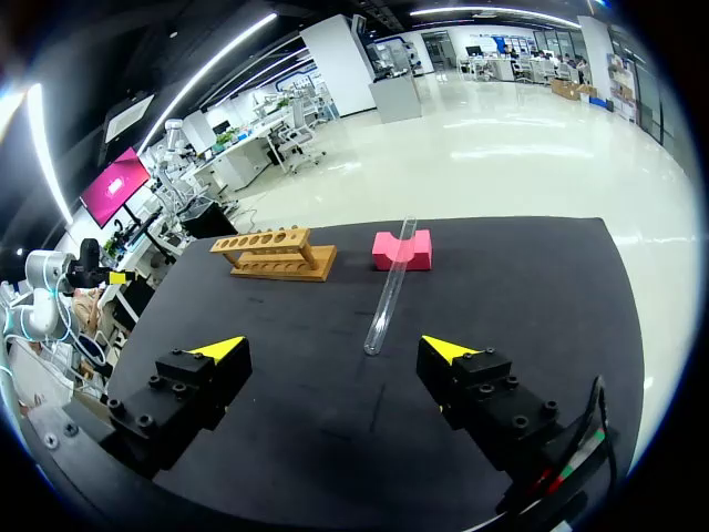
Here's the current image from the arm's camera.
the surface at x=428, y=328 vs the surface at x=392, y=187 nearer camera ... the surface at x=428, y=328
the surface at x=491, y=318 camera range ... 229 mm
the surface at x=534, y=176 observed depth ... 1400 mm
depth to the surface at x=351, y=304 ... 323 mm
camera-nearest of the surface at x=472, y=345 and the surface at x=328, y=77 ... the surface at x=472, y=345
